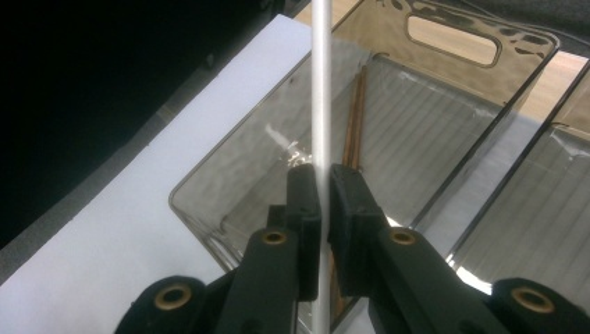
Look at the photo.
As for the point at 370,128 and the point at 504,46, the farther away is the point at 370,128.
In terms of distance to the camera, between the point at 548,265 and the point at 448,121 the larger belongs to the point at 448,121.
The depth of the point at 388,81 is 315 mm.
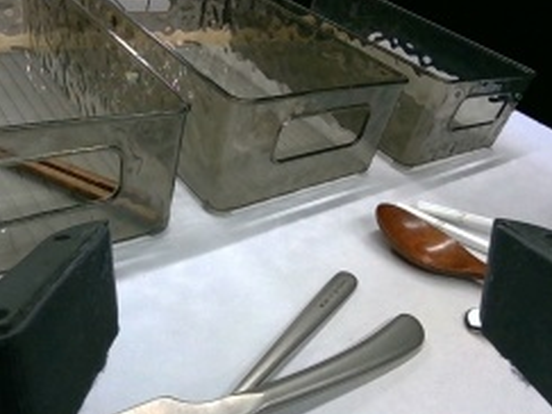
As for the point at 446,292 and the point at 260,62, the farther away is the point at 260,62.
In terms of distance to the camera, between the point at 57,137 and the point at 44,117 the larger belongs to the point at 44,117.
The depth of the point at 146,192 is 246 mm.
